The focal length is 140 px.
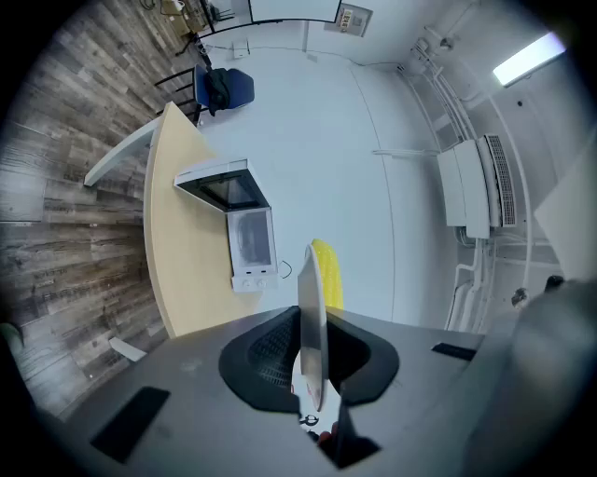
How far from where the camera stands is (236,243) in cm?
64.6

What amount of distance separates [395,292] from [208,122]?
2725 millimetres

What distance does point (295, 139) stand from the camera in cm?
116.5

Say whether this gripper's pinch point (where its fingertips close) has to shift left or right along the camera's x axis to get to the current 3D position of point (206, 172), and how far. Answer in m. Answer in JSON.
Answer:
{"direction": "left", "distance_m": 0.241}

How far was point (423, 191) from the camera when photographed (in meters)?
1.293

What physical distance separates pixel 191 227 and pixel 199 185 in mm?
141

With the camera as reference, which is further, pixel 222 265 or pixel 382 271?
pixel 382 271

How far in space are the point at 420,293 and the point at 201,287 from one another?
210.3cm

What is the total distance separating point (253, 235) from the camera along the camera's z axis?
2.157 feet

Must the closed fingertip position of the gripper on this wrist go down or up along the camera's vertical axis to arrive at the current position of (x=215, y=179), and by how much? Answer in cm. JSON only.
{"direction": "up", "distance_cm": 20.4}

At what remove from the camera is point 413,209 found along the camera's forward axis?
129.1cm

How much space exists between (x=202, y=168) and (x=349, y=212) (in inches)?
46.14

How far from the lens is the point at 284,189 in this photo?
1.184m

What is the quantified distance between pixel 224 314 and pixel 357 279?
116.9cm

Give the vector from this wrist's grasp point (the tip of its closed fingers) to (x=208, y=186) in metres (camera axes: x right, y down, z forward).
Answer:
(-0.273, -0.200, 0.239)

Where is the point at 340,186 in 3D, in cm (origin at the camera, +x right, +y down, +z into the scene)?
(35.8, -46.5, 121.8)

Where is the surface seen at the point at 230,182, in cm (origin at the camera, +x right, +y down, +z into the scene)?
(-19.3, -15.3, 35.0)

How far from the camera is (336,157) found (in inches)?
47.27

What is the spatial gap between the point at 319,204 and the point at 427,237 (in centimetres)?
136.1

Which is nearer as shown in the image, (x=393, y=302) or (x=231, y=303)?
(x=231, y=303)

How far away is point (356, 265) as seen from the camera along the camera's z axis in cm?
126.8

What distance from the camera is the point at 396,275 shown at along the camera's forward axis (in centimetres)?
131.1

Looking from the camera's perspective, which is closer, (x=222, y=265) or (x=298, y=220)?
(x=222, y=265)

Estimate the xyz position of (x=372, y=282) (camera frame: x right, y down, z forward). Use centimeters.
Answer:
(72.3, 45.7, 129.1)

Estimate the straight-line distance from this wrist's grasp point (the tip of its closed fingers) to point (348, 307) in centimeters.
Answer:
142.5
